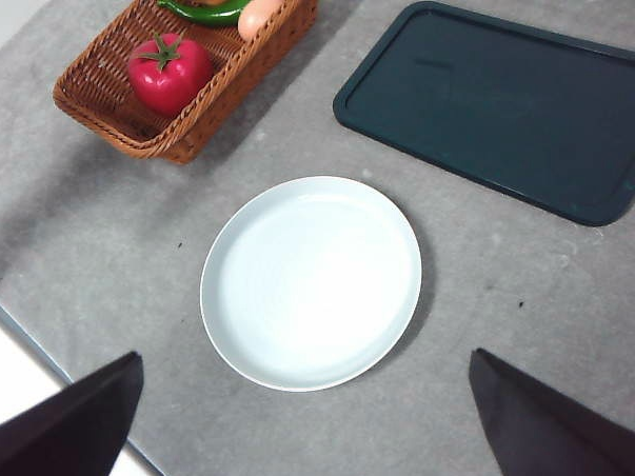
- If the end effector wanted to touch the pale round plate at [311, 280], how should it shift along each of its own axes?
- Right by 0.004 m, down by 0.094 m and forward by 0.257 m.
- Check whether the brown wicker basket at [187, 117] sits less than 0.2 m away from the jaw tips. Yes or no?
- No.
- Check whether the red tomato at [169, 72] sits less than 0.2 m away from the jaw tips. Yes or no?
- No.
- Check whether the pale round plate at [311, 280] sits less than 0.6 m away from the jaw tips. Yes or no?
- Yes.
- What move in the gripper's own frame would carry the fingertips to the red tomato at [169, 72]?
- Left by 0.133 m, up by 0.067 m and forward by 0.388 m.
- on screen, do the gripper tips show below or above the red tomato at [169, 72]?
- Below.
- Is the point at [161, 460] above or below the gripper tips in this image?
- Below.
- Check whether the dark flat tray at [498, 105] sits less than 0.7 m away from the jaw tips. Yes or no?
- Yes.
